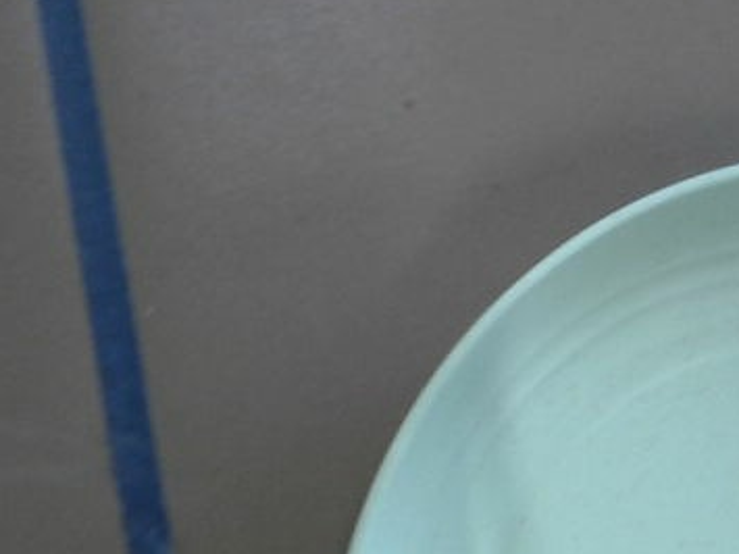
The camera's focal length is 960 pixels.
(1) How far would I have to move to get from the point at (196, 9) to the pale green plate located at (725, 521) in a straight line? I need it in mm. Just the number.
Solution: 173
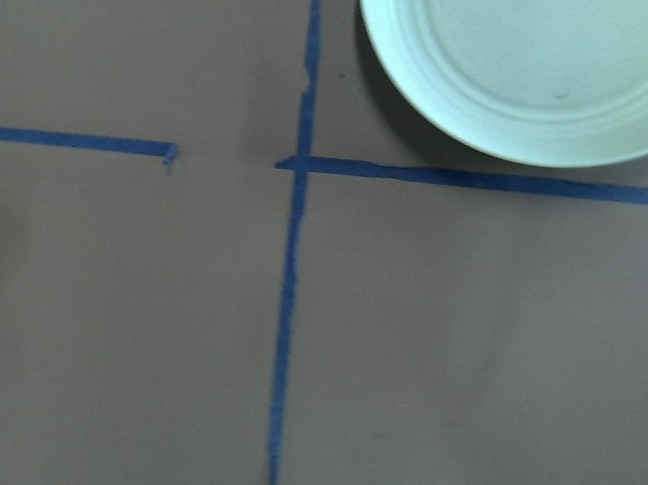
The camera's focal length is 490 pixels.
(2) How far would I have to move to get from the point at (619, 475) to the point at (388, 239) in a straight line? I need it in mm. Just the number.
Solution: 201
